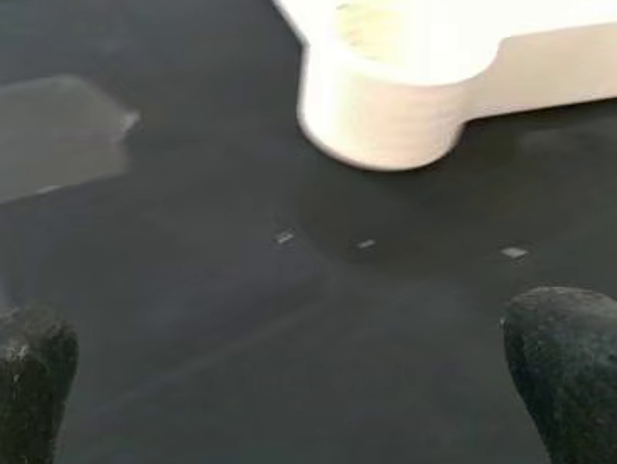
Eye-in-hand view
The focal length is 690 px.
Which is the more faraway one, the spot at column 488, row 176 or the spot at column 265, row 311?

the spot at column 488, row 176

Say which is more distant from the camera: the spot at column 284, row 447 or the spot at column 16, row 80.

the spot at column 16, row 80

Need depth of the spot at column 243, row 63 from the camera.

around 27.5 cm

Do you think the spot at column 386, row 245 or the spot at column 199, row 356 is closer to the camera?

the spot at column 199, row 356

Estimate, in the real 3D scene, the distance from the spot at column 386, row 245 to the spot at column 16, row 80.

around 15.0 cm

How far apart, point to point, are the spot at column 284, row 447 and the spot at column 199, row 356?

around 3.3 cm

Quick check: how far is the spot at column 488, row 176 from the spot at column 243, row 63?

around 10.4 cm

